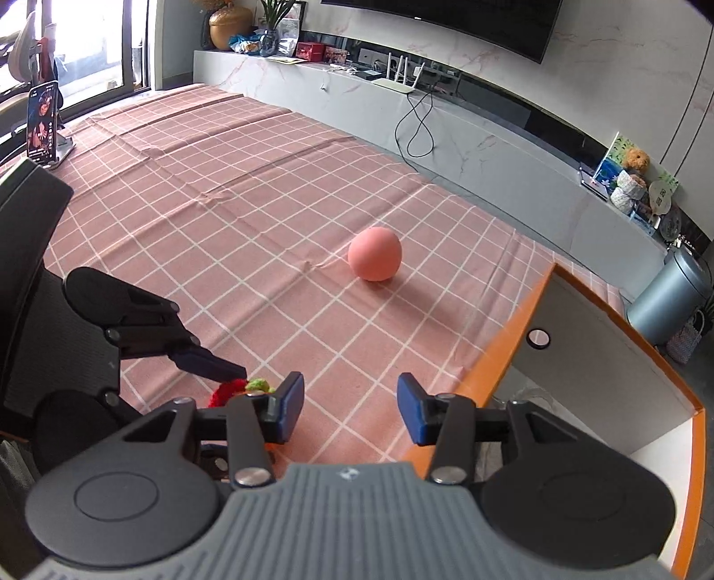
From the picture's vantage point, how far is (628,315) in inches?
41.47

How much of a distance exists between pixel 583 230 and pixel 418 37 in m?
1.203

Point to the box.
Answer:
[513, 339]

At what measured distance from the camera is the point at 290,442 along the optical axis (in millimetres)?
209

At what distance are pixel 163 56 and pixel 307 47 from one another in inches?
53.72

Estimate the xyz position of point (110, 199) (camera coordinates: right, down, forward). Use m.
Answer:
(-0.319, -0.133, 0.341)

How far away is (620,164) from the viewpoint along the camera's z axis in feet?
3.331

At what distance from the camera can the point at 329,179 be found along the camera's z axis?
1.436 feet

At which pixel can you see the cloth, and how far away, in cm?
(223,200), 36.7 cm

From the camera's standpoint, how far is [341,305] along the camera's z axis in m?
0.294

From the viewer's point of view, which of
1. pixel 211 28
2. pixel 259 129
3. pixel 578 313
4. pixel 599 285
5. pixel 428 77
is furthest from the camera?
pixel 211 28

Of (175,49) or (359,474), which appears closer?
(359,474)

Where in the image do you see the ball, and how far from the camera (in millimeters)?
(375, 253), 293 millimeters

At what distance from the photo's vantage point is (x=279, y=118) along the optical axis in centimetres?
57.5

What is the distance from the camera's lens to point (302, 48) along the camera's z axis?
60.87 inches

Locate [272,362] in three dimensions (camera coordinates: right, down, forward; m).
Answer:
(-0.060, 0.046, 0.246)

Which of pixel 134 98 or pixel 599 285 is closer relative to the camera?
pixel 599 285

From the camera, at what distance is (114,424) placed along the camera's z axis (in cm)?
10.8

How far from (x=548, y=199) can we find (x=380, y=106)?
85.2 cm

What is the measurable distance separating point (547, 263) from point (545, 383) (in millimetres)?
212
